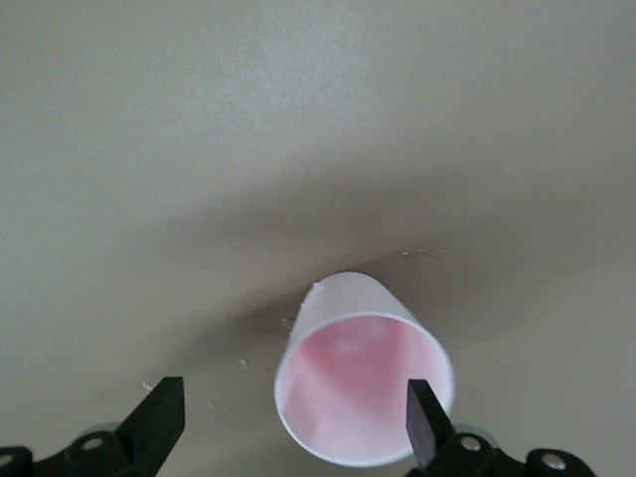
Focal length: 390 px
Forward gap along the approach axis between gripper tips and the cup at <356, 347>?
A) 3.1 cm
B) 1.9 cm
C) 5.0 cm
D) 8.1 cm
D) 8.1 cm
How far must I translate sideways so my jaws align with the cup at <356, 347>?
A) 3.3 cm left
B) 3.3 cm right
B) 3.3 cm right
